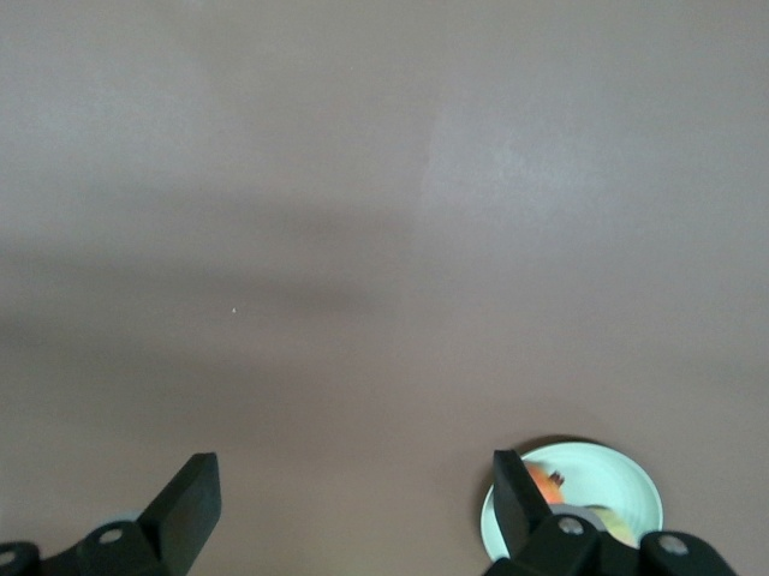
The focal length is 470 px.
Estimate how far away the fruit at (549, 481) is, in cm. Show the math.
Actual size: about 6.0 cm
Opposite edges: (540, 465), (562, 503)
Size in pixels = sqrt((562 - 540)^2 + (503 - 465)^2) = 44 px
Depth = focal length * actual size / size in pixels = 470 * 6.0 / 44 = 64.1 cm
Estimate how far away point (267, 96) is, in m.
0.532
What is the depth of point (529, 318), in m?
0.565
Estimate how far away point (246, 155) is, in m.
0.548
